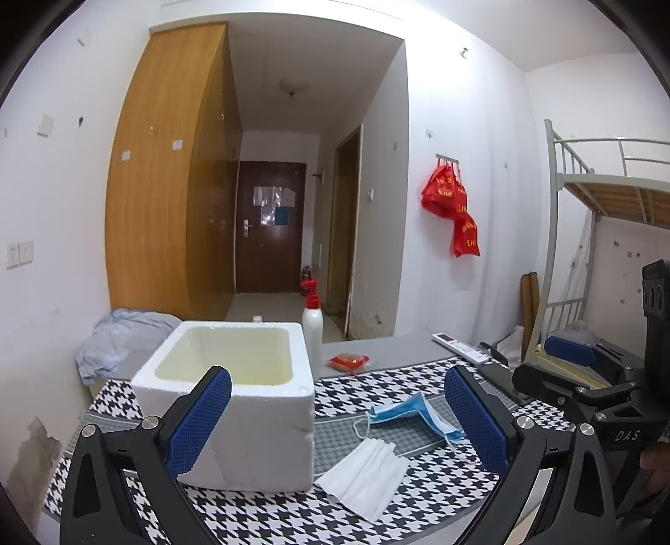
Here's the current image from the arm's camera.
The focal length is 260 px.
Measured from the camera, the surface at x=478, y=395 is 0.08 meters away.
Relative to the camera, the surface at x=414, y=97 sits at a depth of 1.28 meters.
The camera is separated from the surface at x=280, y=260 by 3.94 meters.
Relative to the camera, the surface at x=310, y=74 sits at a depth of 1.81 meters.
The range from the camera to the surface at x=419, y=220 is 1.50 meters.
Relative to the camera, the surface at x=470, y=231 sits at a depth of 1.52 meters.
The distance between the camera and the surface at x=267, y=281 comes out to 3.96 meters.
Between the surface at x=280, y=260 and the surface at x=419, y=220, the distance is 2.81 meters.
